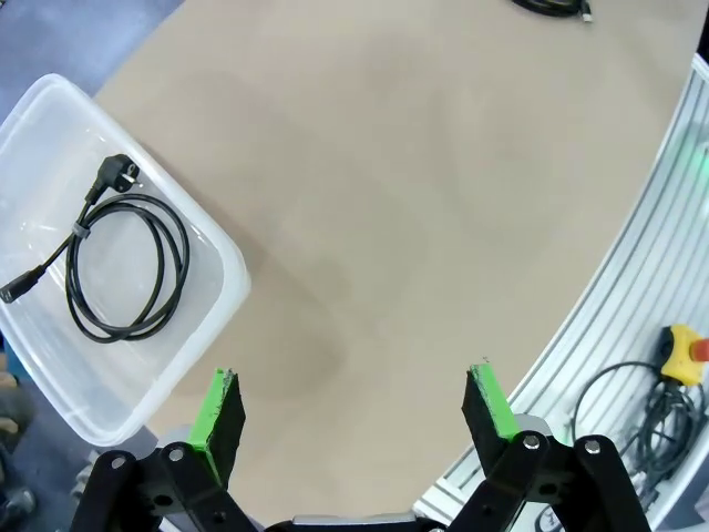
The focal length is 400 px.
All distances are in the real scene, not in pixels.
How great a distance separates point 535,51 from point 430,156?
20.4 centimetres

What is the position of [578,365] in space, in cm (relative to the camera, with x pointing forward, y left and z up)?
(51.3, -32.9, -13.4)

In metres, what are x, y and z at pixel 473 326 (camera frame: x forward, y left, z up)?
(0.374, -0.116, -0.051)

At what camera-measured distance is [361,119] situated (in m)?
0.392

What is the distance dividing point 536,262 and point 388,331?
16.6cm

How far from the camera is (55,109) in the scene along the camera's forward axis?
1.043ft

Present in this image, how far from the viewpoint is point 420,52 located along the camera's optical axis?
0.397 meters

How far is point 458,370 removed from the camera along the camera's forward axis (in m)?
0.371

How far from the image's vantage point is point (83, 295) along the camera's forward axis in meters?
0.372

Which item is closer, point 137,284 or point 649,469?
point 137,284

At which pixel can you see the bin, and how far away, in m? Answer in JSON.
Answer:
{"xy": [230, 305], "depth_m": 0.277}

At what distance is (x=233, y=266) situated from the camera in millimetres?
276

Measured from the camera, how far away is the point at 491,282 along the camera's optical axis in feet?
1.236

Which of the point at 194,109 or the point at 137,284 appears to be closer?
the point at 137,284

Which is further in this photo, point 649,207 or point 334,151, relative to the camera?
point 649,207

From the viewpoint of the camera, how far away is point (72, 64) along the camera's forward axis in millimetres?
1386

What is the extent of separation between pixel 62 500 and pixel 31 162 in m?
1.673

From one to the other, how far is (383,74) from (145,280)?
33.0cm
